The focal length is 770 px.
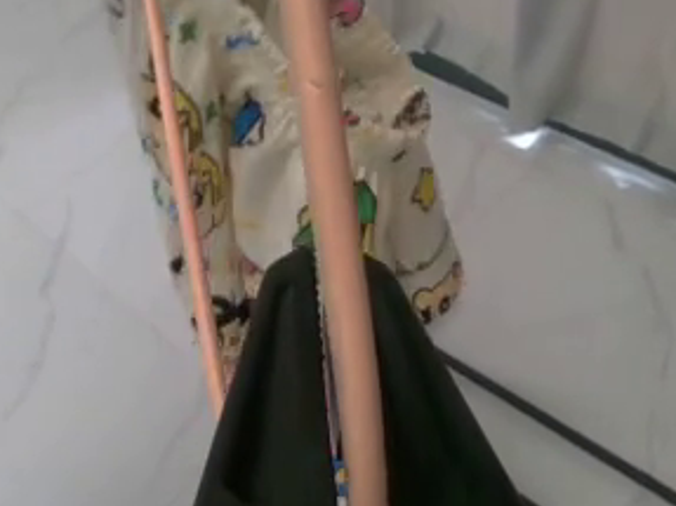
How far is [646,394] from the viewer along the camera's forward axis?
1.287 meters

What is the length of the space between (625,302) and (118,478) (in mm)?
938

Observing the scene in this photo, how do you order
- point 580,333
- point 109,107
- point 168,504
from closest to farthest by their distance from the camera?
point 168,504 < point 580,333 < point 109,107

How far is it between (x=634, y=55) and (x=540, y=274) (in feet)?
1.498

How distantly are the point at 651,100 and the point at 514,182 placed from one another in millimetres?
292

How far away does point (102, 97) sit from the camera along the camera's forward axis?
6.232 feet

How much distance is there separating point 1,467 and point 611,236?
47.16 inches

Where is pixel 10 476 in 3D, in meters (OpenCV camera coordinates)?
(-0.565, 0.386, 1.245)

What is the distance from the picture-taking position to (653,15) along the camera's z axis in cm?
145.3

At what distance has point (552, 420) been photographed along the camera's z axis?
126.1 centimetres

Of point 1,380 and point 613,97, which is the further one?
point 613,97

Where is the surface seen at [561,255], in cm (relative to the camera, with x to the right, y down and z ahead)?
(41.6, 0.7, 148.9)

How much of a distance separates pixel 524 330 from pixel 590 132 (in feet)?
1.661

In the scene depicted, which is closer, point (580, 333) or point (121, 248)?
point (580, 333)

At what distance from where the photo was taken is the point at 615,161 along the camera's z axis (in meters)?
1.615

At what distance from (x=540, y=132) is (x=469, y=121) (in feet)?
0.513

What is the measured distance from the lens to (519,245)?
1.511m

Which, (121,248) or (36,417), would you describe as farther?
(121,248)

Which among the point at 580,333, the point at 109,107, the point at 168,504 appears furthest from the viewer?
the point at 109,107

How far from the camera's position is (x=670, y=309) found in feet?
4.563

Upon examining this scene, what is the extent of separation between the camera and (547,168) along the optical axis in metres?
1.639

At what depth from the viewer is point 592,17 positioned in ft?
5.029

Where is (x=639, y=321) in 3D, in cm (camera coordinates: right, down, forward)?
(52.0, 12.1, 138.2)
